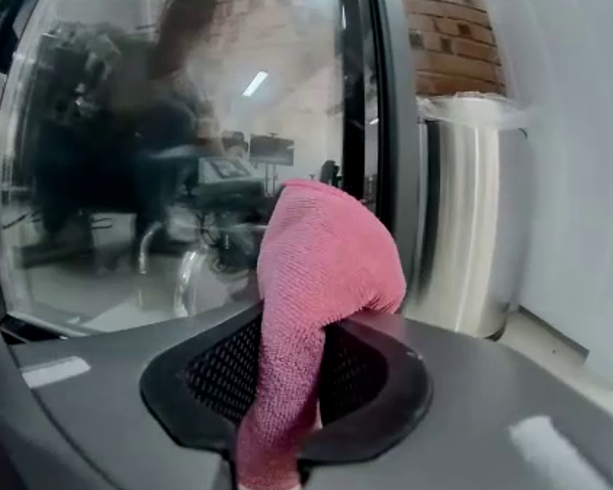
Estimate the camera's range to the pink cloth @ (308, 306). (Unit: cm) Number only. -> 8.4
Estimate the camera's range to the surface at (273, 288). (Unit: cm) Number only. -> 9.4
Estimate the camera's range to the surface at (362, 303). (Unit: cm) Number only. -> 9.3
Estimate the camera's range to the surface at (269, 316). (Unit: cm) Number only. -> 9.1
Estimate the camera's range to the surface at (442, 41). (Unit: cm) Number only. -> 35.6
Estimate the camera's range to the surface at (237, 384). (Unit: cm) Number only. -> 9.0
